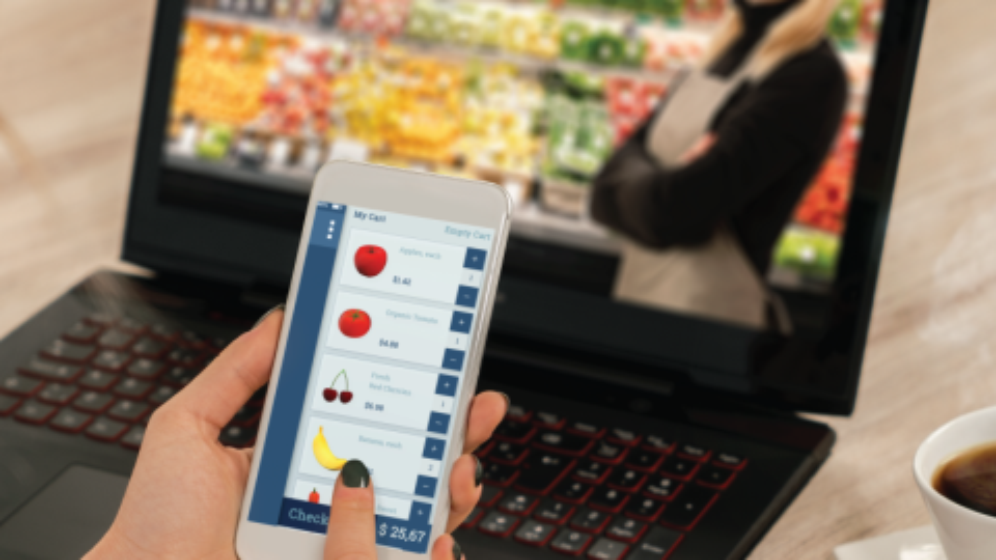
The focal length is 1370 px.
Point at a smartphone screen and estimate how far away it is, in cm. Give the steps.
Pixel: (374, 368)
Edges: (324, 529), (411, 218)
Span in the image = √((411 - 324)² + (529 - 218)²) = 323 px
Physical span ≈ 10.4 cm
Depth = focal length · physical span / span in the image = 1370 · 10.4 / 323 = 44.1 cm
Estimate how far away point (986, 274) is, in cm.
60.1
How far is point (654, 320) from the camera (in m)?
0.562
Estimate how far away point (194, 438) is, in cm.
43.5
